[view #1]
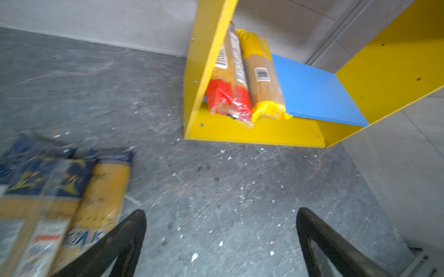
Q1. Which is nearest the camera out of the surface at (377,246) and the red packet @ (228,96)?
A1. The red packet @ (228,96)

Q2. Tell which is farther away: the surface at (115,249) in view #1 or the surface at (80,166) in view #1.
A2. The surface at (80,166) in view #1

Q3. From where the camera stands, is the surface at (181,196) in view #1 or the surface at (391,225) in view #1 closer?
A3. The surface at (181,196) in view #1

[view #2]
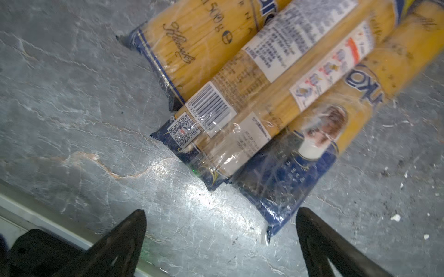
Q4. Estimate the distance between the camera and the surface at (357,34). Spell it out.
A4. Thirteen centimetres

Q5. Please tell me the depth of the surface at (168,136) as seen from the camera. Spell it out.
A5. Fourteen centimetres

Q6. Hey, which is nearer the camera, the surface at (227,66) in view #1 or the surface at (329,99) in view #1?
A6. The surface at (227,66) in view #1

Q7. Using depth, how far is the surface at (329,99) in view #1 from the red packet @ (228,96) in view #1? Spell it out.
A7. Thirty-four centimetres

